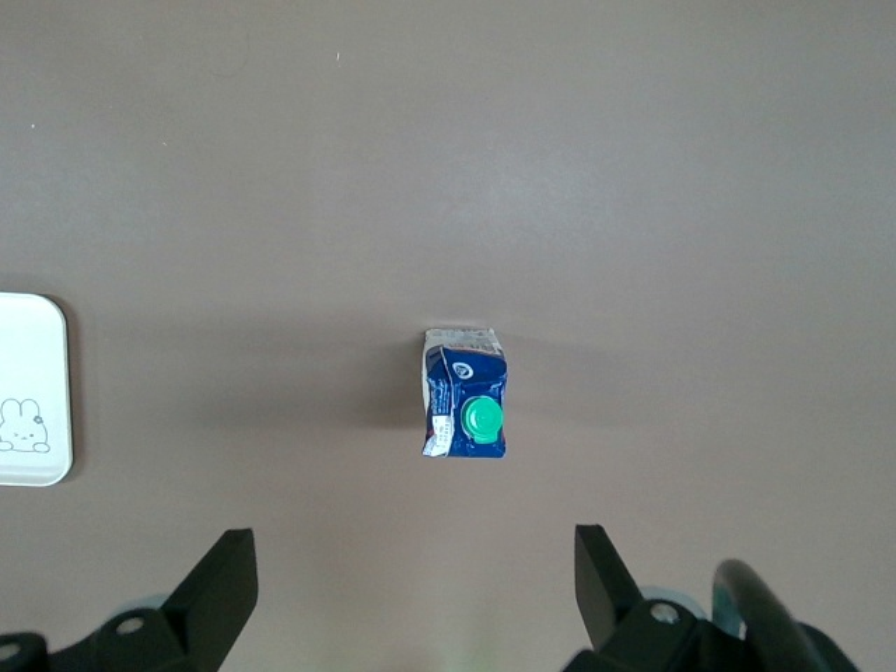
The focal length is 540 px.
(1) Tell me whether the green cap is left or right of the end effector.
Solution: right
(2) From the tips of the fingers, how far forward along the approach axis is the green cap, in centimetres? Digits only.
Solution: 25.1
